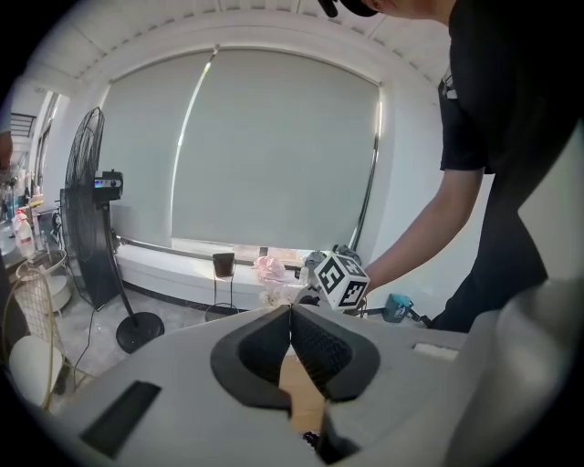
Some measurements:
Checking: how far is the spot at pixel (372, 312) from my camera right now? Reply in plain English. Depth: 1.36 m.
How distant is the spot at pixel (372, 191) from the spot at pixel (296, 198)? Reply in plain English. The distance is about 0.78 m.
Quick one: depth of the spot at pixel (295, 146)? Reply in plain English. It's 1.05 m away.
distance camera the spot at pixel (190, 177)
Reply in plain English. Approximately 0.97 m.
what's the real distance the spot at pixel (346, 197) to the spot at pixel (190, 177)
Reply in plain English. Approximately 1.41 m.
